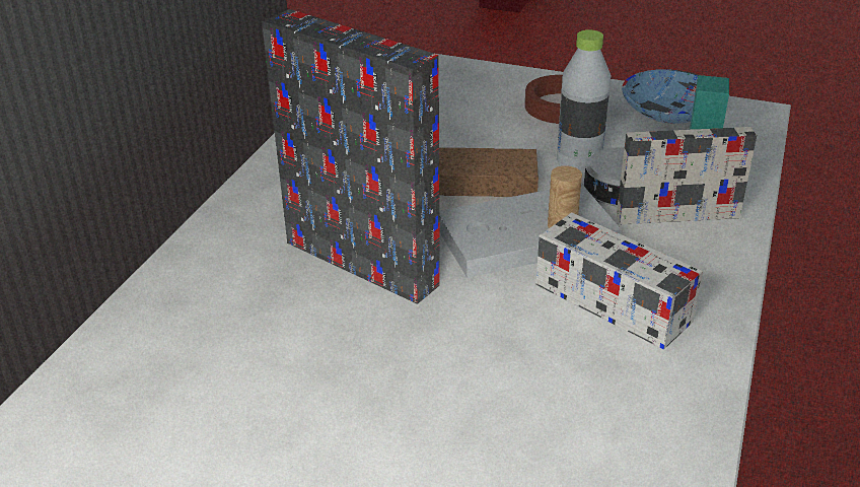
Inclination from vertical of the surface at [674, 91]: 56 degrees
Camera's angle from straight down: 55 degrees
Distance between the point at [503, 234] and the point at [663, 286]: 21 centimeters
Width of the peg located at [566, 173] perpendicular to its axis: 3 centimeters
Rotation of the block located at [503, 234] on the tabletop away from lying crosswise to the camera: 18 degrees
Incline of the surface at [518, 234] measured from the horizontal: 0 degrees
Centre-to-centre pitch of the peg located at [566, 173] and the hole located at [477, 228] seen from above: 9 centimeters
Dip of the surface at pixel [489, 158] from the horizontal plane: 0 degrees
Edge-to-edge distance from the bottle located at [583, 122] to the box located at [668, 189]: 10 centimeters
